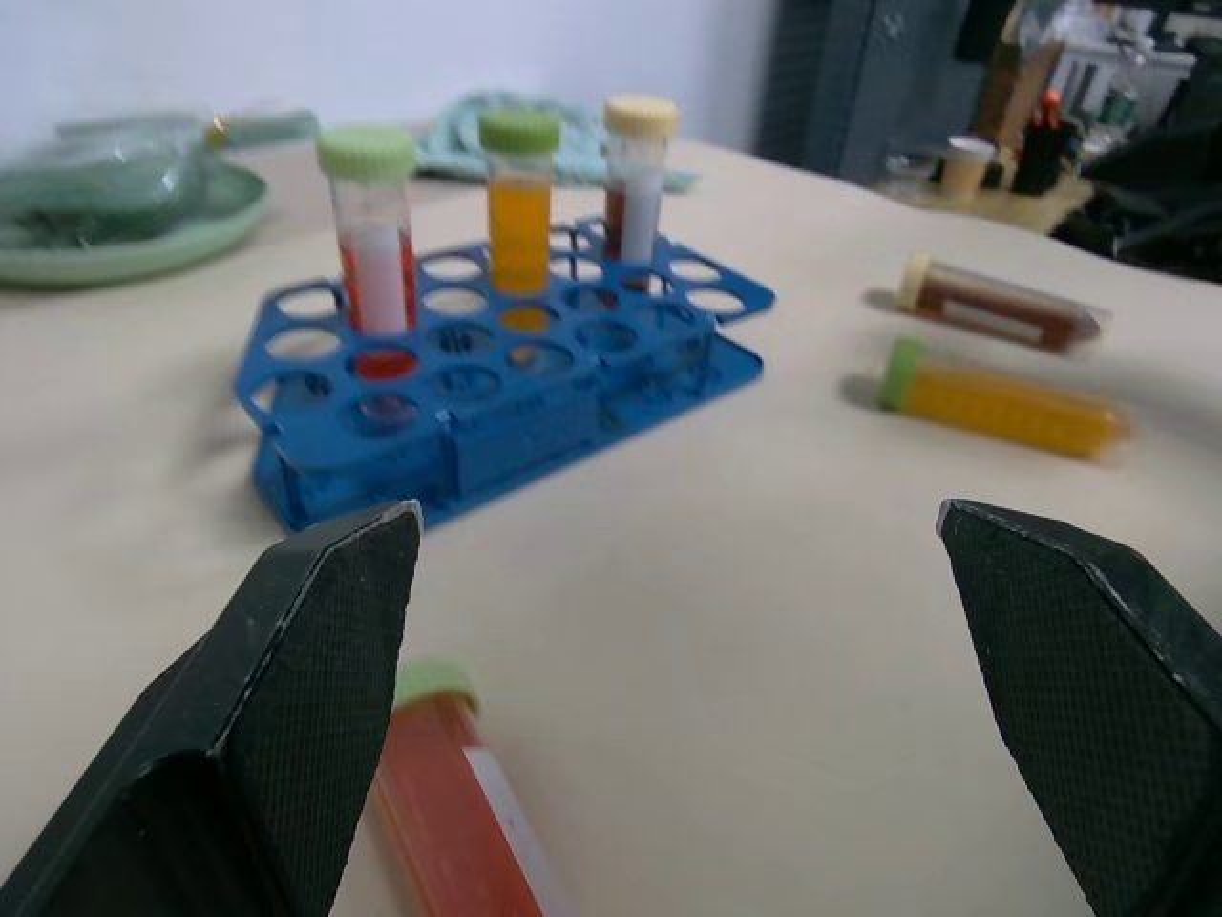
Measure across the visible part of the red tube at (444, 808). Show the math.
Real span ~ 3.2 cm
Edge pixels: (386, 835), (506, 781)
Apparent span = sqrt((506 - 386)**2 + (835 - 781)**2) = 132 px
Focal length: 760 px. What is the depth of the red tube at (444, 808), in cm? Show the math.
Distance from the camera = focal length * real span / apparent span = 760 * 3.2 / 132 = 18.4 cm
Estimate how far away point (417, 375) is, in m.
0.28
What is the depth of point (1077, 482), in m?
0.33
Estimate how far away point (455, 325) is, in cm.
31.9
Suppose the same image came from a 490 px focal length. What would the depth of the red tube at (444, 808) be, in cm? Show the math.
Distance from the camera = focal length * real span / apparent span = 490 * 3.2 / 132 = 11.9 cm
